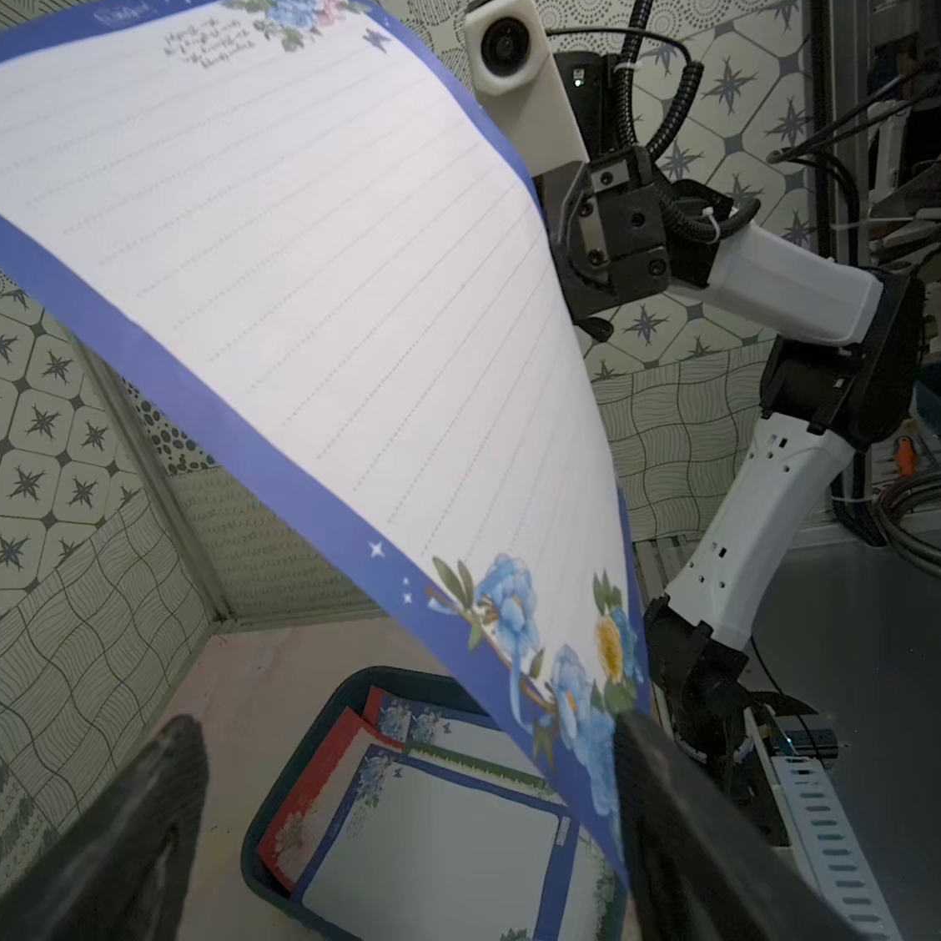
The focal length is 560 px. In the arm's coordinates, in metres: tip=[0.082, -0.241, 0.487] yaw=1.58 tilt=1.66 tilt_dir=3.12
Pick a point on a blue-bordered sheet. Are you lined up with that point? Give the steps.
Blue-bordered sheet: pixel (210, 153)
Where the gripper would land if lowered straight down: below the image
Gap right in the image ≈ -0.011 m
Gap up in the image ≈ 0.063 m
Image right, in the arm's axes = (cos(yaw), sin(yaw)) = (cos(1.58), sin(1.58)) = (-0.009, 1.000)
Image up, in the arm's axes = (-sin(yaw), cos(yaw)) = (-1.000, -0.009)
Move = gap right × image right + gap up × image up = -0.011 × (-0.009, 1.000) + 0.063 × (-1.000, -0.009) = (-0.063, -0.012) m
New position = tip + move = (0.082, -0.241) + (-0.063, -0.012) = (0.019, -0.253) m
Length of the move = √((-0.063)² + (-0.012)²) = 0.064 m
Lined up (within 0.02 m)? 0.064 ≥ 0.02, so no
